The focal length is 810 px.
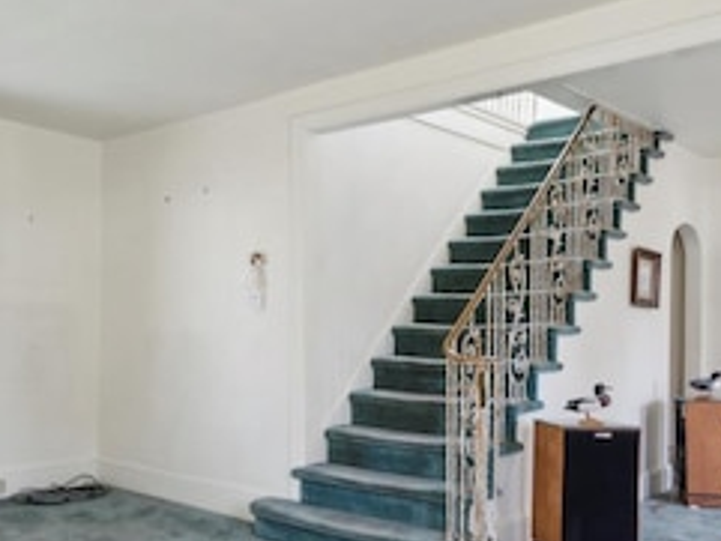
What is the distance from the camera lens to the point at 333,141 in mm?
5543

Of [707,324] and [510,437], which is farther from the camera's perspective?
[707,324]

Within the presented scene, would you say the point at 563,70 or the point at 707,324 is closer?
the point at 563,70

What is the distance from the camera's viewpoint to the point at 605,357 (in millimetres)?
6120

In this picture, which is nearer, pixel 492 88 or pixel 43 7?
pixel 43 7

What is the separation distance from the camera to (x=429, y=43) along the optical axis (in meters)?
4.53

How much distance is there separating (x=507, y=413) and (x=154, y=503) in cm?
248

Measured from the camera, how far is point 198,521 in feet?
16.7

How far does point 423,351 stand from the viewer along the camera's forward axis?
20.0 feet

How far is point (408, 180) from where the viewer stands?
20.9 feet

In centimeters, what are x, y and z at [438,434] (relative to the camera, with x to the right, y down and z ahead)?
(44, 105, 526)

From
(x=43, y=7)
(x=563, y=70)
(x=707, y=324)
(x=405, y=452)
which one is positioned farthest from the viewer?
(x=707, y=324)

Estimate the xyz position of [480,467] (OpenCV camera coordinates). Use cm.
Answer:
(57, 103, 435)

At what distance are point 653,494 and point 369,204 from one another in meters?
3.32

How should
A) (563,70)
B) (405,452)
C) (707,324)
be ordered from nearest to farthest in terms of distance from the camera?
(563,70)
(405,452)
(707,324)

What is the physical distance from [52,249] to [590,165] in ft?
13.2

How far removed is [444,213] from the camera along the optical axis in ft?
22.3

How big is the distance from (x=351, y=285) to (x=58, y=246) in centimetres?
228

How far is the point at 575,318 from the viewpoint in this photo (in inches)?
220

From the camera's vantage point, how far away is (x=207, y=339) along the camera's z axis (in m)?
5.58

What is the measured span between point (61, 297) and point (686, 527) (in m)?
4.65

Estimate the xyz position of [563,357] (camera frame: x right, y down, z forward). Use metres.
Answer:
(1.22, 0.57, 5.51)

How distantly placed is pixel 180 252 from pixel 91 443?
1.76m
